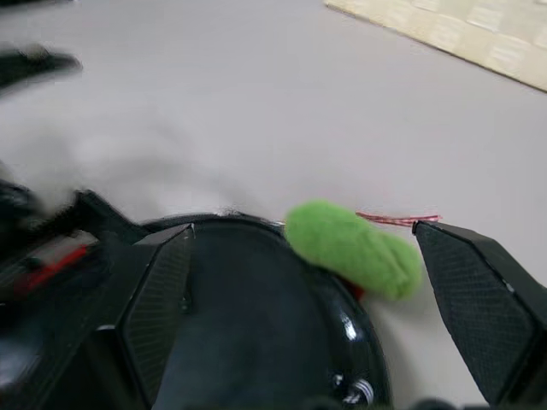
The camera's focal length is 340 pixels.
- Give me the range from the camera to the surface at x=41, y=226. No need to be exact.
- Looking through the camera, the surface at x=41, y=226 is about 7 inches away.
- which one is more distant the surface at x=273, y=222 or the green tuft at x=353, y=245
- Of the surface at x=273, y=222 and the green tuft at x=353, y=245, the one farther from the camera is the surface at x=273, y=222.
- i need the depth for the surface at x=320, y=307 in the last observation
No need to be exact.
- The camera's distance to the surface at x=320, y=307 in the last observation comes out to 7 inches.
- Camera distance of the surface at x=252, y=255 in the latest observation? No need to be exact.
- Along the camera's viewing axis, the surface at x=252, y=255 in the latest observation is 7 inches out.
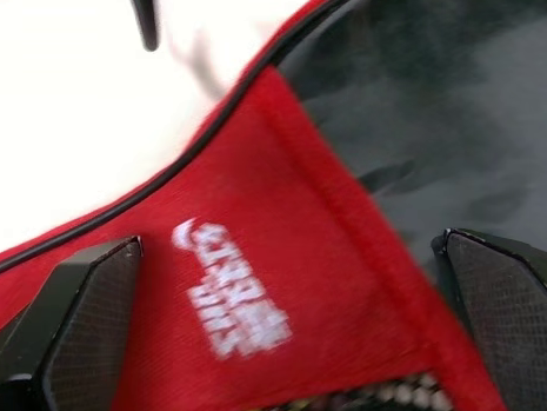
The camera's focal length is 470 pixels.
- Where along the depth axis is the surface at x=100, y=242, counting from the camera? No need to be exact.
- The distance from the camera to the surface at x=100, y=242 is 4 inches.
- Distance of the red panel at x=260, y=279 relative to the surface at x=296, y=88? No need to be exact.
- The distance of the surface at x=296, y=88 from the red panel at x=260, y=279 is about 2 inches.
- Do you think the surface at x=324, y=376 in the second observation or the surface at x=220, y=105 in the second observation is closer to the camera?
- Between the surface at x=324, y=376 in the second observation and the surface at x=220, y=105 in the second observation, the lens is nearest to the surface at x=324, y=376 in the second observation.
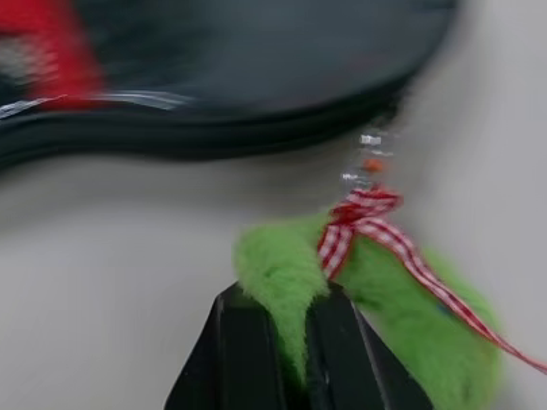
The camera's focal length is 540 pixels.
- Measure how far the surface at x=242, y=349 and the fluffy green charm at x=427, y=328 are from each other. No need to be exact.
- In the real scene, the surface at x=242, y=349 and the fluffy green charm at x=427, y=328 are separated by 2 inches, point to point.
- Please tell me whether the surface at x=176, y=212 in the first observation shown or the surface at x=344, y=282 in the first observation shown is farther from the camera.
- Between the surface at x=176, y=212 in the first observation shown and the surface at x=344, y=282 in the first observation shown, the object deeper in the scene is the surface at x=176, y=212 in the first observation shown.
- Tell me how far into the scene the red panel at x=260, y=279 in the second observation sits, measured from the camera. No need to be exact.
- The red panel at x=260, y=279 in the second observation is at a depth of 4 inches.
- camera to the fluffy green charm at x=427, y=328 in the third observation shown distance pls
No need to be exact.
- The distance from the camera to the fluffy green charm at x=427, y=328 in the third observation shown is 4 inches.
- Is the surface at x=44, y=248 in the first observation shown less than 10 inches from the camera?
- yep
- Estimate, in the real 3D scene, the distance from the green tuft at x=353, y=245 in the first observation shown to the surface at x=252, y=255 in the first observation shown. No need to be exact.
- The distance separating the green tuft at x=353, y=245 in the first observation shown and the surface at x=252, y=255 in the first observation shown is roughly 2 inches.
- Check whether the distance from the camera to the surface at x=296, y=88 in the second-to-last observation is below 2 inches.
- nope
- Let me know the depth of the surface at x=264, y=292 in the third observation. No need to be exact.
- The surface at x=264, y=292 in the third observation appears at a camera distance of 3 inches.
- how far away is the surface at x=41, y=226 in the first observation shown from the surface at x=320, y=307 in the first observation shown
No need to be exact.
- Taking depth into account, the surface at x=320, y=307 in the first observation shown and the surface at x=41, y=226 in the first observation shown are 6 inches apart.
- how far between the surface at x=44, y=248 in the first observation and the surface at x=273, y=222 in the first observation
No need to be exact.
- The distance from the surface at x=44, y=248 in the first observation to the surface at x=273, y=222 in the first observation is 5 inches.
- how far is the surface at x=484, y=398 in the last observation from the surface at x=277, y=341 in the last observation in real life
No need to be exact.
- Straight-line distance, the surface at x=277, y=341 in the last observation to the surface at x=484, y=398 in the last observation: 2 inches.
